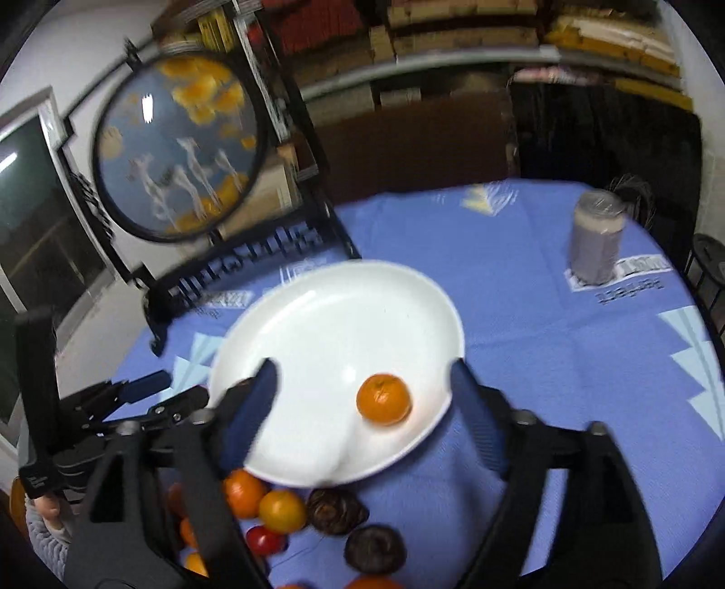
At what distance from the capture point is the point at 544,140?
0.694 metres

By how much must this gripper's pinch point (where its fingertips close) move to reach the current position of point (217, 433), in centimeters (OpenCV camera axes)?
(-4.6, 0.8, -6.1)

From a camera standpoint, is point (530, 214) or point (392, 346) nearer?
point (392, 346)

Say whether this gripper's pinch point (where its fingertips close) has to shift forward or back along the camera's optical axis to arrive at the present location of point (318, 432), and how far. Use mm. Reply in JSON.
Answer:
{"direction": "forward", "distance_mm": 85}

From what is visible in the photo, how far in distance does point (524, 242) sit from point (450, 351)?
20.9 centimetres

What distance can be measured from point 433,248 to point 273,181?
0.968m

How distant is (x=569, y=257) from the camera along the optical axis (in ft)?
0.858

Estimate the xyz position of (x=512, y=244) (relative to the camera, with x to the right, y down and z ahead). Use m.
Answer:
(0.196, -0.056, 0.326)

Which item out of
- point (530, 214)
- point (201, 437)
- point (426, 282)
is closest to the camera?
point (201, 437)

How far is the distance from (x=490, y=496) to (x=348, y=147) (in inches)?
43.71

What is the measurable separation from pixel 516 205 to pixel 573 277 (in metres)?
0.177

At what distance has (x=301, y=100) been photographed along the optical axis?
31.3 centimetres

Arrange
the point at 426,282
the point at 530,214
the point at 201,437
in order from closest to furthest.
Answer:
the point at 201,437
the point at 426,282
the point at 530,214

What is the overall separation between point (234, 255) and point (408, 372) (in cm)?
32.6

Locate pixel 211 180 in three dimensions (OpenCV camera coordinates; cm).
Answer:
(-21.8, -15.4, 33.7)

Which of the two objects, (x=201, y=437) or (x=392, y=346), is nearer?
(x=201, y=437)

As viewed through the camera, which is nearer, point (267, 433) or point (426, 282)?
point (267, 433)

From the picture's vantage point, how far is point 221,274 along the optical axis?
1.393ft

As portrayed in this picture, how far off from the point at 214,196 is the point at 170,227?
91 millimetres

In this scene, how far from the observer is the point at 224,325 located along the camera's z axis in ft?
1.250

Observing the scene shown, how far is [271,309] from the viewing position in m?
0.332

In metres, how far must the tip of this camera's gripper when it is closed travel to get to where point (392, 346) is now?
0.139

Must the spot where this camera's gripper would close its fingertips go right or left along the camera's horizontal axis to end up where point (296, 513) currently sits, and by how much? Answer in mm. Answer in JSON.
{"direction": "left", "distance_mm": 48}

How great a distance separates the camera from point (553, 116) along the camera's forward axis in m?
1.581

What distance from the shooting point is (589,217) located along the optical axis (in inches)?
7.88

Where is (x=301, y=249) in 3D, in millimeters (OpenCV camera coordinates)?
(-99, -61, 442)

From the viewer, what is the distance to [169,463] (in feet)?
0.207
